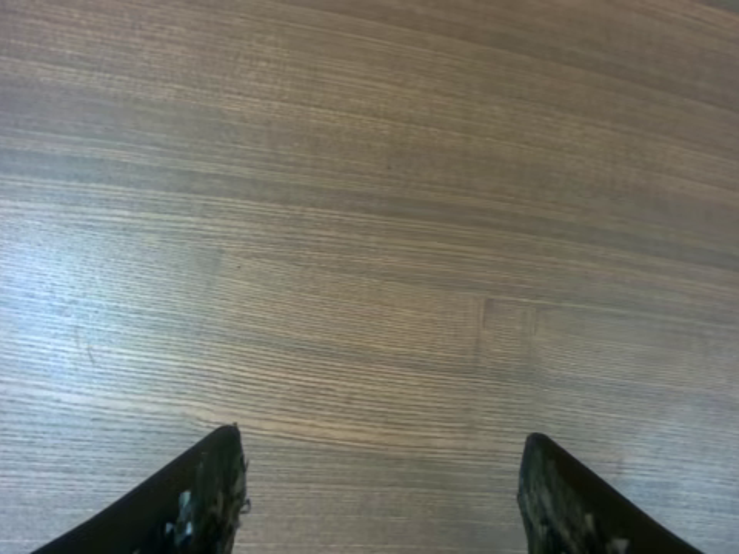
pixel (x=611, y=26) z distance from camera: 15 inches
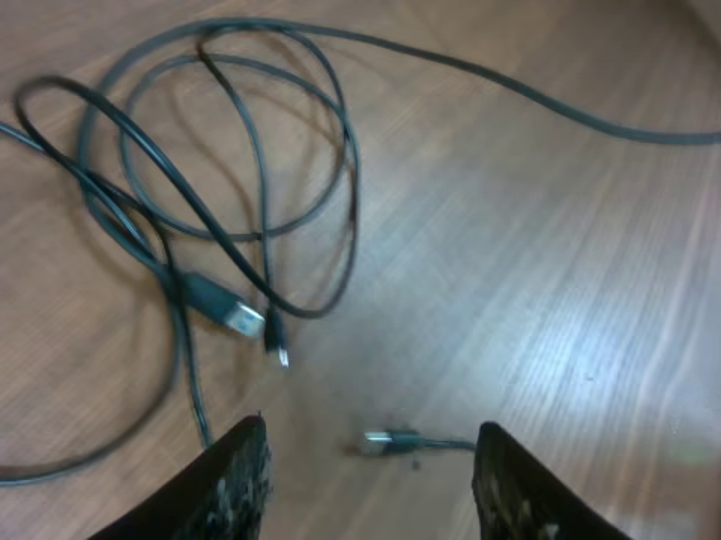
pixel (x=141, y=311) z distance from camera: 8 inches
